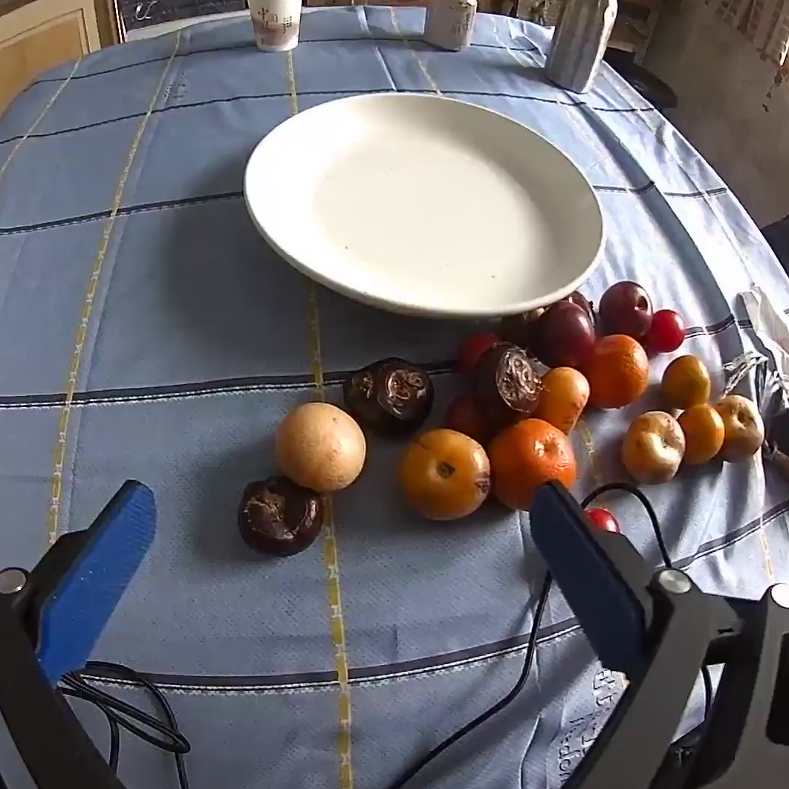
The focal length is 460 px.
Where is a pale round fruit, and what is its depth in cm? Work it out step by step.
Position in the image: (317, 440)
Endpoints: (276, 430), (364, 462)
Size in pixels = √((364 − 276)² + (462 − 430)²) = 94 px
True size ≈ 4.4 cm
Distance = focal length × true size / size in pixels = 460 × 4.4 / 94 = 21.5 cm
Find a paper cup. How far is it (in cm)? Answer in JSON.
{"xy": [276, 4], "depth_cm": 41.7}
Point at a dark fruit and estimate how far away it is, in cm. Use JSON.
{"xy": [280, 517], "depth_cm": 20.3}
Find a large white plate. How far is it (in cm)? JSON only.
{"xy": [412, 202], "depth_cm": 31.9}
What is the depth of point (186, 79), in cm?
44.3
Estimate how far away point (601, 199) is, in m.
0.355
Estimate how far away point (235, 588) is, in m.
0.203
